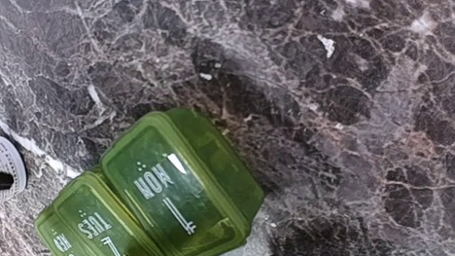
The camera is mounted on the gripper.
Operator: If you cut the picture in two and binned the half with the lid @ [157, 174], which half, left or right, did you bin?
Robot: Left.
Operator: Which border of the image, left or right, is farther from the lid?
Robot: Right.
